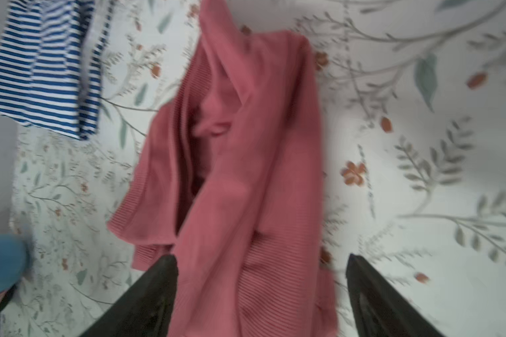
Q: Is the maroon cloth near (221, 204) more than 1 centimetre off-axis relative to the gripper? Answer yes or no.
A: yes
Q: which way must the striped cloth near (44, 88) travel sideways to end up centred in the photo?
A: right
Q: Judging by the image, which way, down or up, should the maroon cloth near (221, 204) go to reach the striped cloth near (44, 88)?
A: up
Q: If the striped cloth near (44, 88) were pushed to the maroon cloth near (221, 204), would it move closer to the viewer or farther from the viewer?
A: closer
